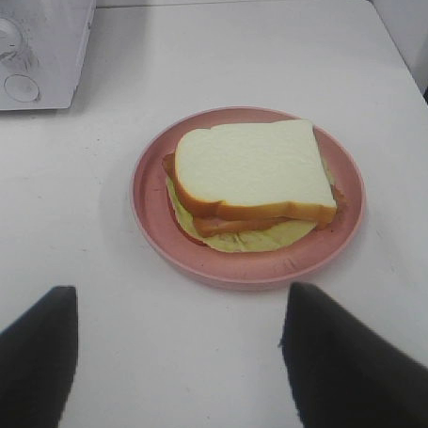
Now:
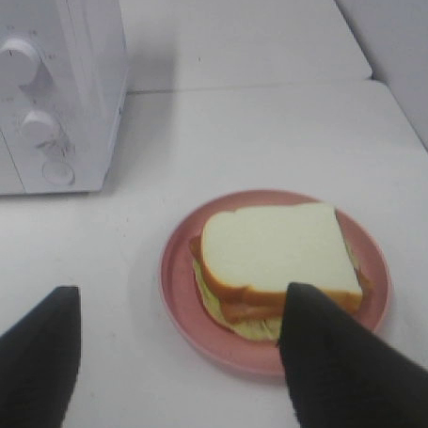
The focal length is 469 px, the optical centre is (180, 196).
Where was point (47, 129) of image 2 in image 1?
[6, 38]
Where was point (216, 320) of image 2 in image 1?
[189, 234]
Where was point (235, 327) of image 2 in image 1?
[208, 241]
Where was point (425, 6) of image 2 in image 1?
out of view
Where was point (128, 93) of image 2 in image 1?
[97, 7]
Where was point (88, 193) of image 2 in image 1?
[56, 111]
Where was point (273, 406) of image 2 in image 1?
[244, 316]
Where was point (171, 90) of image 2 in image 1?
[145, 5]
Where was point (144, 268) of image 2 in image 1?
[116, 187]
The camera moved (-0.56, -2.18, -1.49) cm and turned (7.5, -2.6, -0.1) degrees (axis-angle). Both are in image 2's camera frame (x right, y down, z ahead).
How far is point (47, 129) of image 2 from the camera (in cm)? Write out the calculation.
Match in image 1: (6, 38)
Lens distortion: small
With the camera's turn undone = (6, 38) rotated by (-7.5, 2.6, 0.1) degrees = (35, 105)
Disparity in y = 105 - 129 = -24 px
Pixels from centre = 105 - 196 = -91 px
Depth = (focal length × move down - pixels from centre × move ahead) / disparity = (469 × (-2.18) - (-91) × (-1.49)) / (-24) = (-1022.42 - 135.59) / (-24) = -1158.01 / (-24) = 48.3 cm
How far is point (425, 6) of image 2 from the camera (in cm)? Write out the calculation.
Match in image 1: out of view, so can't triangulate
Depth ≈ 59.1 cm
